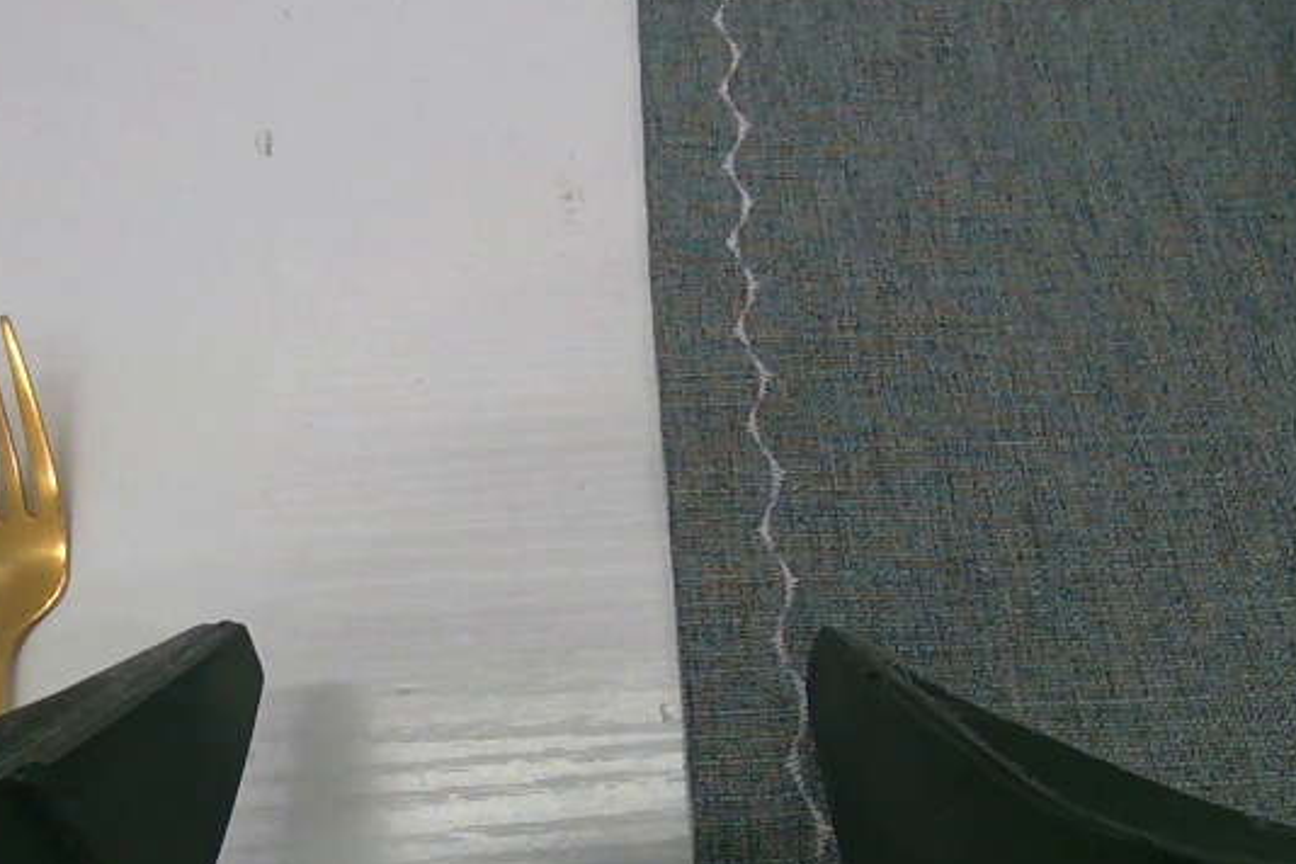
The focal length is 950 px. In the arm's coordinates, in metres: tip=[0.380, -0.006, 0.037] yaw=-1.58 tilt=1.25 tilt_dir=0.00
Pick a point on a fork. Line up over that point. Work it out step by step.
Fork: pixel (1, 518)
Where the gripper would land: (540, 691)
Offset right in the image ~ -0.113 m
Offset up in the image ~ 0.034 m
Image right, in the arm's axes = (cos(yaw), sin(yaw)) = (cos(-1.58), sin(-1.58)) = (-0.009, -1.000)
Image up, in the arm's axes = (-sin(yaw), cos(yaw)) = (1.000, -0.009)
Move = offset right * image right + offset up * image up = -0.113 * (-0.009, -1.000) + 0.034 * (1.000, -0.009) = (0.035, 0.113) m
New position = tip + move = (0.380, -0.006) + (0.035, 0.113) = (0.415, 0.107) m
Distance to move = sqrt(0.035**2 + 0.113**2) = 0.118 m
Lined up to begin with (within 0.02 m)? 0.118 >= 0.02, so no
